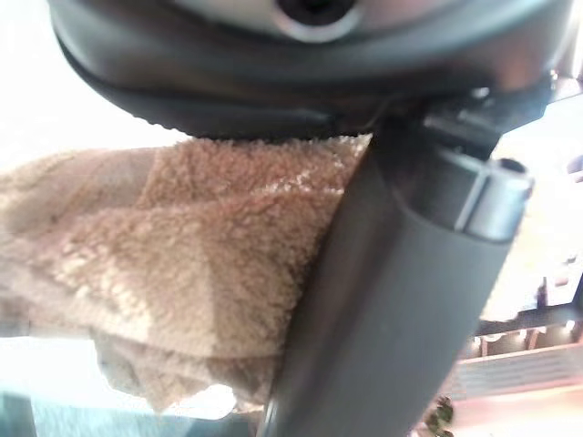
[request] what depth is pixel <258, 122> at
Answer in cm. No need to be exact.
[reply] The depth is 7 centimetres.
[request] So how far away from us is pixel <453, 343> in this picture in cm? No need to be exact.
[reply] Roughly 7 centimetres.
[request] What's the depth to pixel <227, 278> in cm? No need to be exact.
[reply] I'd estimate 8 centimetres.
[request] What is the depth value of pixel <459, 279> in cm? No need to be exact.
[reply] It's roughly 6 centimetres from the lens.
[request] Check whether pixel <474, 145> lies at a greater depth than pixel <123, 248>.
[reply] no
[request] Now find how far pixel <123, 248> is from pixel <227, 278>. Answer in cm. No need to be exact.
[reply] Roughly 3 centimetres in a straight line.
